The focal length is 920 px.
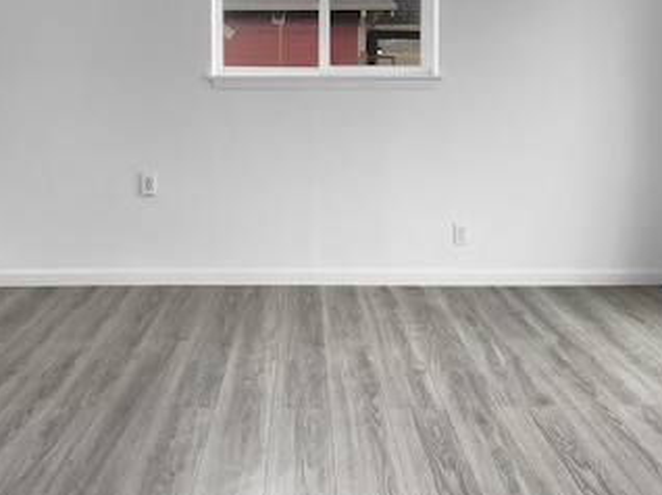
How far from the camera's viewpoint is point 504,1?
16.7 ft

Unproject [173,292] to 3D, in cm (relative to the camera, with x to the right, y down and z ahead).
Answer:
(-86, 24, 508)

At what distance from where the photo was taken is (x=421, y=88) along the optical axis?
5151 mm

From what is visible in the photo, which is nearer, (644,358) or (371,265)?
(644,358)

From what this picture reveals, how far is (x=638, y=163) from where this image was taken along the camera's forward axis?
5.22 metres

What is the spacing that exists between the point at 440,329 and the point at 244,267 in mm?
1404

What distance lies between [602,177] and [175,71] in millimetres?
2477

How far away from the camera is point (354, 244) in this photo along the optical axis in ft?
17.3

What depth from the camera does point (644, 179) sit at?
17.2 ft

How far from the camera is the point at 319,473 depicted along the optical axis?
2.65 meters

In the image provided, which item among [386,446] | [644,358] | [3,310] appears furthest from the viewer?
[3,310]

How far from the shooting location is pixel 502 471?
268 cm

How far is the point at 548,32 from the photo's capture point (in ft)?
16.8

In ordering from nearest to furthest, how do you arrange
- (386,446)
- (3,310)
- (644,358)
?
(386,446), (644,358), (3,310)

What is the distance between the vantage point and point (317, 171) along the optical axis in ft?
17.1

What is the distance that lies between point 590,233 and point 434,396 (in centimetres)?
229

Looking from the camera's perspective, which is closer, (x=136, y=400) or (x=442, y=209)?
(x=136, y=400)

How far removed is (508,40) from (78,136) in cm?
247

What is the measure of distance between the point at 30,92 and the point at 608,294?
133 inches

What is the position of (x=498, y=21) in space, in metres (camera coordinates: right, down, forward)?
(0.94, -1.27, 5.12)

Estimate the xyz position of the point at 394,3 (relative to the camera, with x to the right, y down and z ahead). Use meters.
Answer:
(0.37, -1.41, 5.24)

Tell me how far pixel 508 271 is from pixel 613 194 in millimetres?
731

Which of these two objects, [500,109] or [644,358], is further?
[500,109]
